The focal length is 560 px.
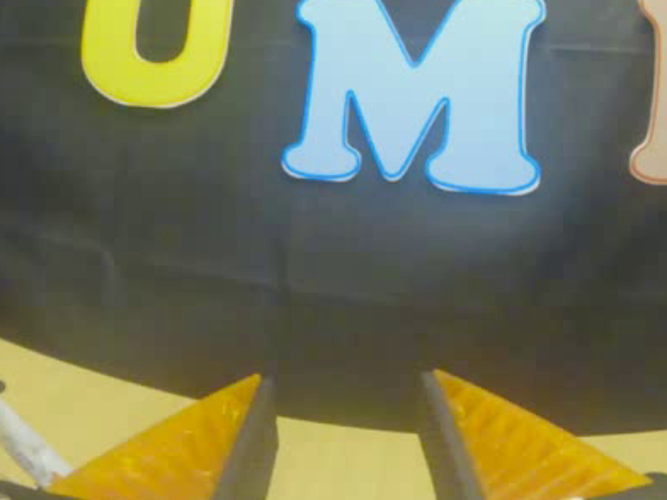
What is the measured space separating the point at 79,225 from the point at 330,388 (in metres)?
0.49

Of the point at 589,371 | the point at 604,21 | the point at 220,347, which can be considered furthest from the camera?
the point at 220,347

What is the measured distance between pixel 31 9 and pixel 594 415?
4.005 ft

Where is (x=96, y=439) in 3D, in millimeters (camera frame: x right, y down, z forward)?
(-287, 280, 596)

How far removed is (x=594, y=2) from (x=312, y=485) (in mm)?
784

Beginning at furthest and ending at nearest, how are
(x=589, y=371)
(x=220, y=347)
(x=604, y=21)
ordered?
(x=220, y=347)
(x=589, y=371)
(x=604, y=21)

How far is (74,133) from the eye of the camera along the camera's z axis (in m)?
0.81

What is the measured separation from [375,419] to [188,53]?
2.234ft

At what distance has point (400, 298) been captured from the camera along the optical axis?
0.74 metres

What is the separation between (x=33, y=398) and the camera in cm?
64.6

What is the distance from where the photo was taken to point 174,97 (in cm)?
76.4

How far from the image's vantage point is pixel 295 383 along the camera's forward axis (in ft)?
2.62

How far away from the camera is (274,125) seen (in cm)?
73.6

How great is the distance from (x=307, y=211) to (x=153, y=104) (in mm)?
304

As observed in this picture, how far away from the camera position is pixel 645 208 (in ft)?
2.13

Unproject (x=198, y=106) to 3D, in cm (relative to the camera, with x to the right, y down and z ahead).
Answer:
(-20.1, -23.3, 75.8)

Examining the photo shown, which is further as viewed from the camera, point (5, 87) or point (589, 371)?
point (5, 87)

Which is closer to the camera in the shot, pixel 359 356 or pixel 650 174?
pixel 650 174

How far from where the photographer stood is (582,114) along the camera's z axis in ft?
2.12

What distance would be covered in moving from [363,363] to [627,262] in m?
0.40

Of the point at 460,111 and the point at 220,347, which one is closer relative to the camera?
the point at 460,111

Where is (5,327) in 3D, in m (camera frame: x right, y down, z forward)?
(-0.622, 0.201, 0.911)

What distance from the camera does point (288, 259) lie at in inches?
30.15
